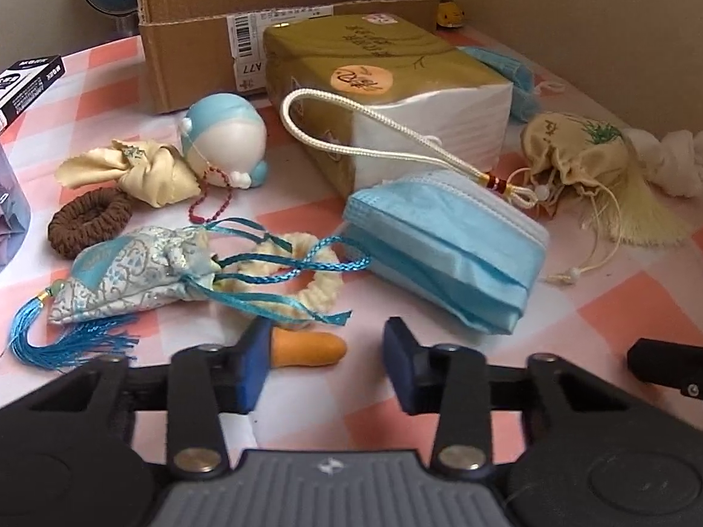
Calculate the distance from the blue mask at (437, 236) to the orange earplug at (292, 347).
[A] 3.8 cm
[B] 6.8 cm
[B]
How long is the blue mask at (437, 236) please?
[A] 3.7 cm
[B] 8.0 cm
[B]
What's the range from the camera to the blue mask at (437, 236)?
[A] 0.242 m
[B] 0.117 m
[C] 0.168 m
[C]
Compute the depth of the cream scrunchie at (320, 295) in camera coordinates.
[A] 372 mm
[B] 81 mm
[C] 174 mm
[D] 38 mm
[C]
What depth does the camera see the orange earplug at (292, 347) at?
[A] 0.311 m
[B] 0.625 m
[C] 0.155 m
[C]
